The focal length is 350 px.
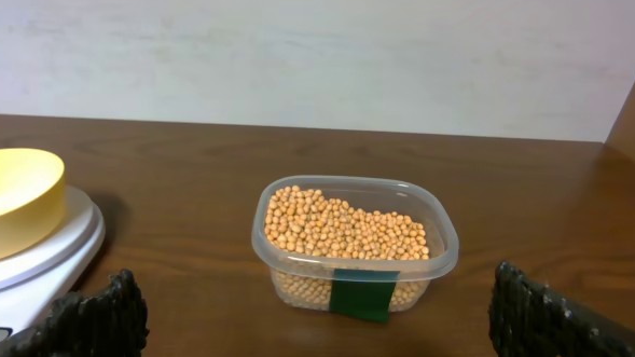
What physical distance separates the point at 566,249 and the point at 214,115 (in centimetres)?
53.9

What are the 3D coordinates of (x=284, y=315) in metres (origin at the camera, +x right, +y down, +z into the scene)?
(-0.028, 0.112, 0.284)

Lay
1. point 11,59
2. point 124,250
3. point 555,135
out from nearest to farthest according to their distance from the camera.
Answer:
point 124,250
point 11,59
point 555,135

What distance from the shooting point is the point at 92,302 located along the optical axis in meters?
0.076

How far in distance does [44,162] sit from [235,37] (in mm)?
334

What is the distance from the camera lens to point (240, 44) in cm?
55.1

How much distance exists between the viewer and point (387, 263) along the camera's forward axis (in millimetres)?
244

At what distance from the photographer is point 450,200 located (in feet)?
1.522

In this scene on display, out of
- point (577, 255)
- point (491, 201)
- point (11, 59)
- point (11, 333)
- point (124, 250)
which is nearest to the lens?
point (11, 333)

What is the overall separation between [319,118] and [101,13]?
0.370m

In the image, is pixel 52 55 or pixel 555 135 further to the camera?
pixel 555 135

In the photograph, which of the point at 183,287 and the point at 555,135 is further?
the point at 555,135

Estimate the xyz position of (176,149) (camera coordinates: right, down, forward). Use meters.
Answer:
(-0.213, -0.044, 0.521)

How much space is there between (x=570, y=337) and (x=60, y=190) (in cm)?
34.6

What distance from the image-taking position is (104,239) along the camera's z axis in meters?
0.344

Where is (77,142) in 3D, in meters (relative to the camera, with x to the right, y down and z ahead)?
(-0.363, -0.054, 0.517)

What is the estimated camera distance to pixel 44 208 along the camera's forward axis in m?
0.269

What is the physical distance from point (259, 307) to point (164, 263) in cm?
10.5

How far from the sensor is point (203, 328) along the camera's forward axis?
26.9cm

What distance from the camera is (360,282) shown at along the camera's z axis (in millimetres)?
247

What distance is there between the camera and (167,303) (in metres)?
0.286

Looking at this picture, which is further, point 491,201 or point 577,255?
point 491,201

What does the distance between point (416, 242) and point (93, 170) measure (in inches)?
16.47
